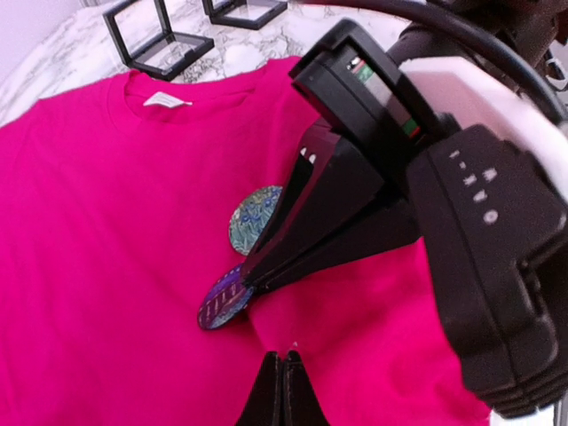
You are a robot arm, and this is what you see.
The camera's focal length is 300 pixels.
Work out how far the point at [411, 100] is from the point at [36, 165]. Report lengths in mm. Around 301 mm.
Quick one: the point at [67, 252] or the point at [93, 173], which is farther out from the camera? The point at [93, 173].
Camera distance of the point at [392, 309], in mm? Around 137 mm.
